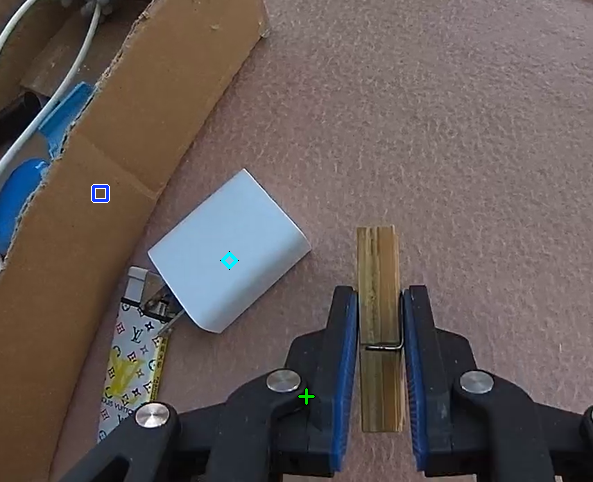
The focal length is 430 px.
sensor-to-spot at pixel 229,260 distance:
5.4 inches
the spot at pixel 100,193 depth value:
5.4 inches
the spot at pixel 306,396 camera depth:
3.1 inches
